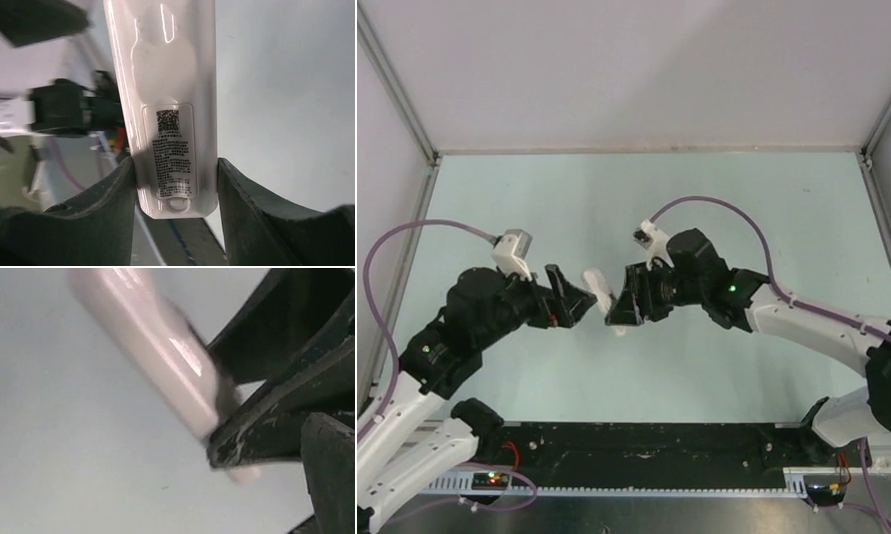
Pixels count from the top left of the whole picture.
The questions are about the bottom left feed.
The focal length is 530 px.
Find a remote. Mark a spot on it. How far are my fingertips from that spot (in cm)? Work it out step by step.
Where the fingertips would meet: pixel (145, 426), depth ≈ 14.9 cm
Remote: pixel (144, 327), depth ≈ 18.2 cm
Forward = object depth - fingertip depth = 18.2 - 14.9 = 3.3 cm
Right of the fingertips ≈ -0.1 cm
Down from the fingertips ≈ -3.0 cm
Total distance = √(forward² + right² + down²) = √(3.3² + (-0.1)² + (-3.0)²) = 4.5 cm
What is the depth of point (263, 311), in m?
0.24
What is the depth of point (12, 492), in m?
0.34
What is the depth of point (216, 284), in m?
0.47
